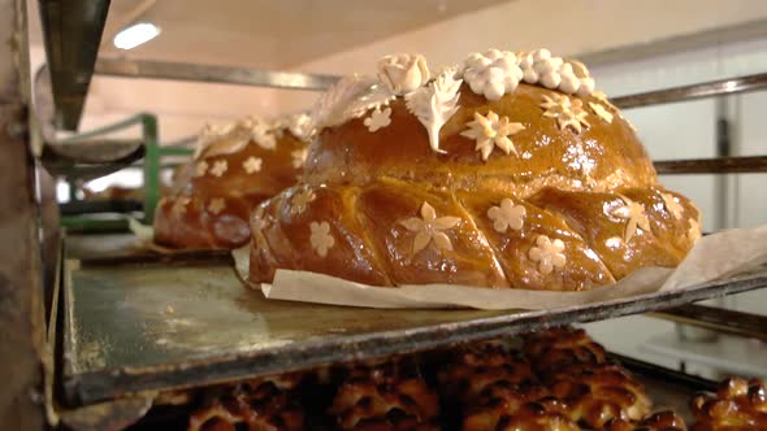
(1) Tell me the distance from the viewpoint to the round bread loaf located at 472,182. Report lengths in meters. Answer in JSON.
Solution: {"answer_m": 0.792}
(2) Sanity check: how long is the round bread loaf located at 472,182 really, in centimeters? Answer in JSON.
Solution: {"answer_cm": 34.0}
